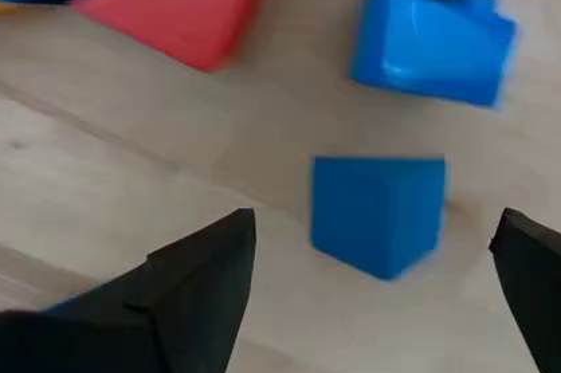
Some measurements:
Depth to the red wedge, please. No need to be exact.
=> About 0.09 m from the camera.
Q: lateral offset of the red wedge from the end effector's fingertips. No need to be exact.
=> Probably 0.04 m left.
fingertips—the small blue block distance? No need to be exact.
=> The fingertips are 0.02 m from the small blue block.
